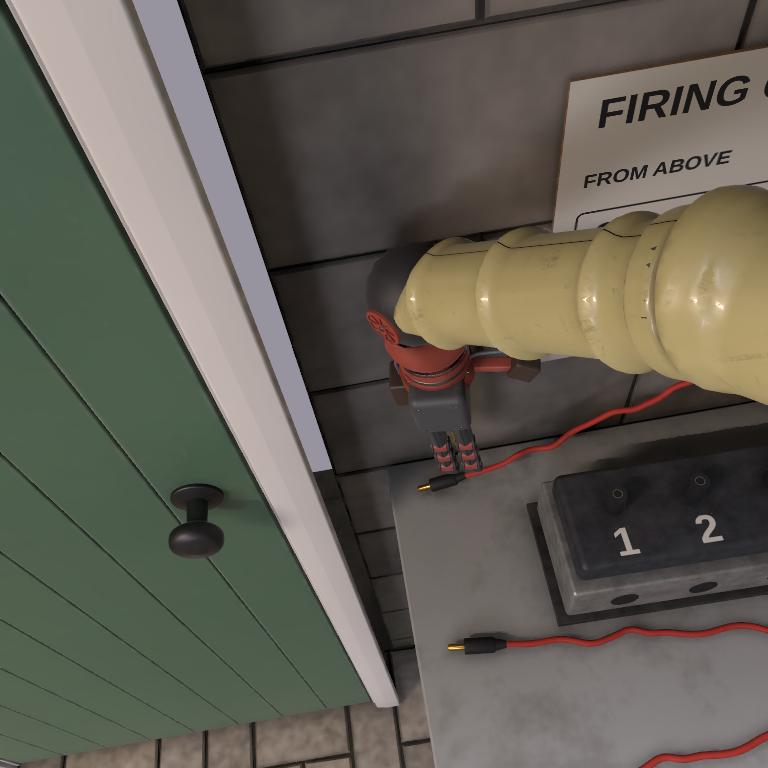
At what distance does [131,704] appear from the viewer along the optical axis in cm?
129.8

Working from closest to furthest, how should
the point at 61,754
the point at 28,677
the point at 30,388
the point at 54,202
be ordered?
the point at 54,202 → the point at 30,388 → the point at 28,677 → the point at 61,754

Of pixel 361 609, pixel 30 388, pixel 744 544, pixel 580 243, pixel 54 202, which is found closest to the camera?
pixel 580 243

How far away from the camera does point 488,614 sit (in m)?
0.80

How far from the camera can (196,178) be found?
0.41m

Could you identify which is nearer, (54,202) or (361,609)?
(54,202)

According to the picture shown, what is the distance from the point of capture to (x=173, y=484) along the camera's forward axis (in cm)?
70.0

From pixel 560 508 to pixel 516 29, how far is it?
1.571ft

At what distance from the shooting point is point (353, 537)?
178.0 centimetres

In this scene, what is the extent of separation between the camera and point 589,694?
0.74 metres

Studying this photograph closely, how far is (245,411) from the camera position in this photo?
59.3 centimetres

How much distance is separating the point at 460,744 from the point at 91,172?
639 mm

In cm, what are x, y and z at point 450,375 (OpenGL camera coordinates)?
(5.8, 0.7, -61.2)

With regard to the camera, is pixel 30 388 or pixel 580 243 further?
pixel 30 388

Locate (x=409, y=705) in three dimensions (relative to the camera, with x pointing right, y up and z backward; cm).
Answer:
(5.6, -70.0, -153.8)

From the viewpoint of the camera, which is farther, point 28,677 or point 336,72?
point 28,677

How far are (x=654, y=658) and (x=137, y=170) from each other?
27.48 inches

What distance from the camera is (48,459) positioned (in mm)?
635

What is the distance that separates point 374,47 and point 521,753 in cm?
66.7

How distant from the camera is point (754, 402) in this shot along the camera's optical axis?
92.9cm

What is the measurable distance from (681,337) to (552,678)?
581mm

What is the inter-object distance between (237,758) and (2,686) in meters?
0.59

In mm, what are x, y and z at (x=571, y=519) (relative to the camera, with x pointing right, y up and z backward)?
(197, -142, -742)
